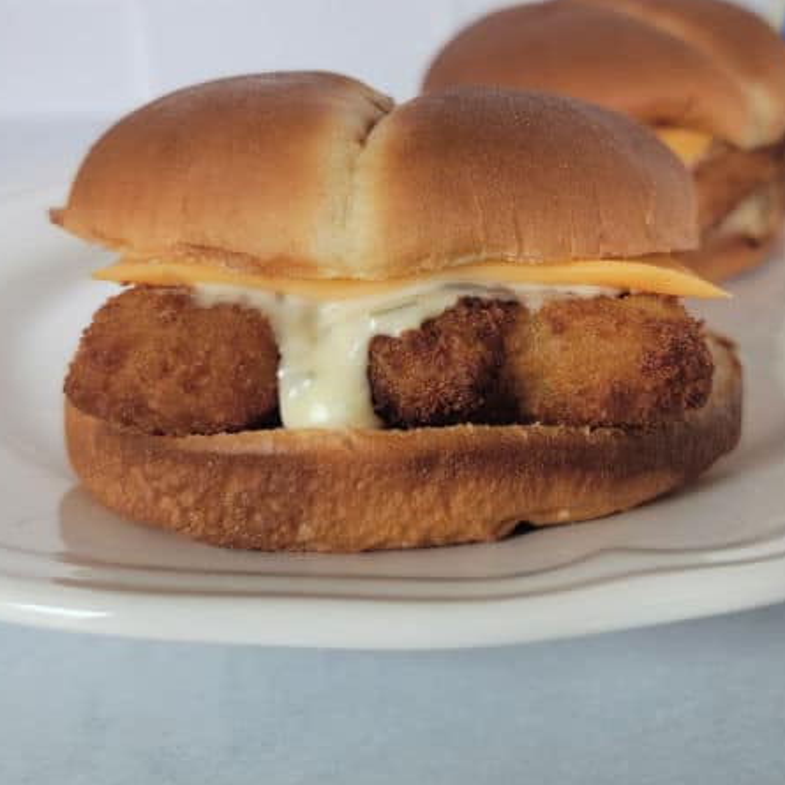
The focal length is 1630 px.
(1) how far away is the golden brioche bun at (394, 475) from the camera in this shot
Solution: It's about 24.6 centimeters away.
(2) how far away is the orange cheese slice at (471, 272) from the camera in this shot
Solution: It's about 26.0 centimeters away.
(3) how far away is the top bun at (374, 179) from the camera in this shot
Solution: It's about 25.5 centimeters away.
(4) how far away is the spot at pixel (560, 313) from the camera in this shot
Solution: It's about 26.1 centimeters away.
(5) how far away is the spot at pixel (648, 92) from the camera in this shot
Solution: It's about 36.8 centimeters away.
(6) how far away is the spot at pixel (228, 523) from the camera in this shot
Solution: It's about 24.2 centimeters away.
